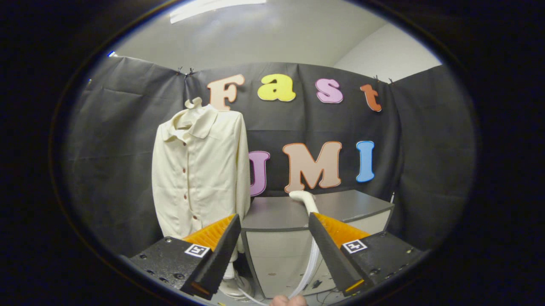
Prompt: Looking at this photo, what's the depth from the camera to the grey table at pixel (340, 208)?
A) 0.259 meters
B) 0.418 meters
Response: B)

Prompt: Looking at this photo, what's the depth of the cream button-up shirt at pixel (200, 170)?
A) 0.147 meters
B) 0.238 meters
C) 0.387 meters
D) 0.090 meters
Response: C)

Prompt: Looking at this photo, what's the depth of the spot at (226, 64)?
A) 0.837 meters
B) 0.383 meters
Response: A)

